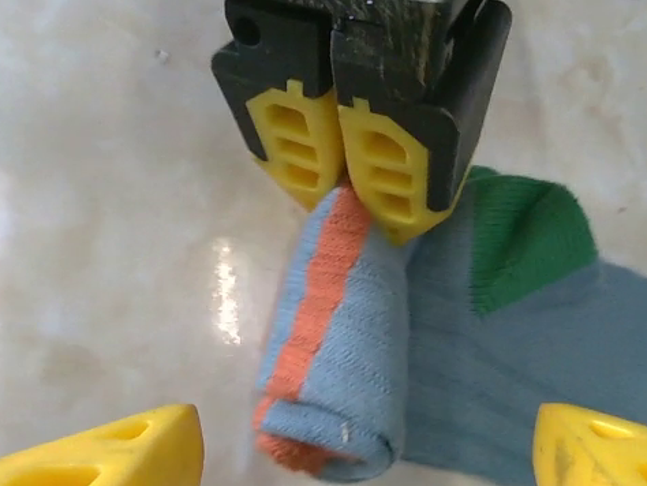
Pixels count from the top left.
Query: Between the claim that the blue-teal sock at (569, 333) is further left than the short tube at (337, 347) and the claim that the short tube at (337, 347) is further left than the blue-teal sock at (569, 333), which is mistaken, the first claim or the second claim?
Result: the first claim
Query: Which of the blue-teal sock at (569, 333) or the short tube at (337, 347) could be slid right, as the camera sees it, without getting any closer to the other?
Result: the blue-teal sock
